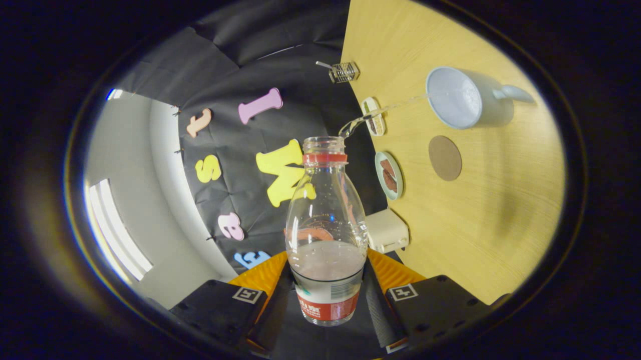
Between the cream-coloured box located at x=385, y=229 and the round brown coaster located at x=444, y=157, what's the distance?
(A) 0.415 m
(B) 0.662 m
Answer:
A
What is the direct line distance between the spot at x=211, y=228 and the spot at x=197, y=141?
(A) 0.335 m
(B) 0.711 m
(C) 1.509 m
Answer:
B
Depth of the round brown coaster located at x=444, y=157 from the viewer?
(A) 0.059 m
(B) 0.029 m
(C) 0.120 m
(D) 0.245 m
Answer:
D
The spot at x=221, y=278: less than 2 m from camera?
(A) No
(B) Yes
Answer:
B
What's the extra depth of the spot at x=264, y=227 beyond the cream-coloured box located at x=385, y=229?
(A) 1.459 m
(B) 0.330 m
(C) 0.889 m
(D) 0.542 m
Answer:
B
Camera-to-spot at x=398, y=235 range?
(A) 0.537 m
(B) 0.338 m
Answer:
A
